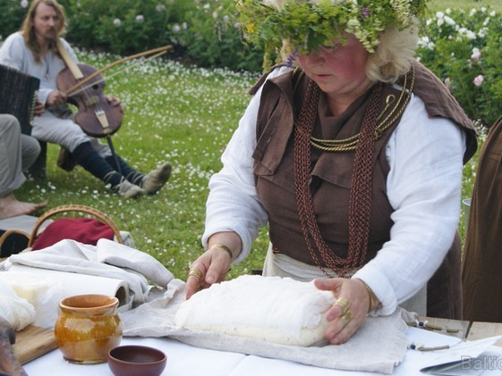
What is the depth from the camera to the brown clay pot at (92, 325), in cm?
187.0
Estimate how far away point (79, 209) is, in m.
3.05
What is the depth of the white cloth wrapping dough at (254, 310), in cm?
202.5
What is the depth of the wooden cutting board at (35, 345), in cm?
192.7
